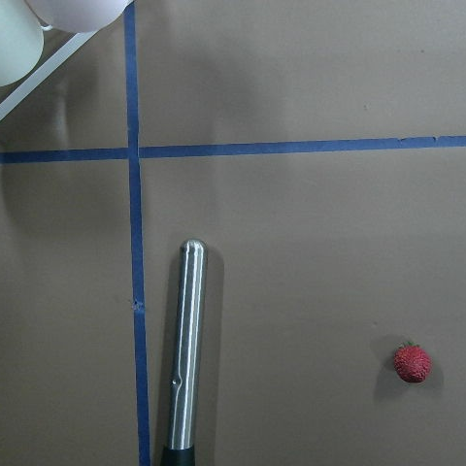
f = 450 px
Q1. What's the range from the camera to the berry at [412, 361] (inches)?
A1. 14.5in

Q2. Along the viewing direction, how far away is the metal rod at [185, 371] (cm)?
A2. 37.3cm

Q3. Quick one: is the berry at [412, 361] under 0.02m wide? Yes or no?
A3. no

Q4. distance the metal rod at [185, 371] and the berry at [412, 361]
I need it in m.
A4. 0.186m

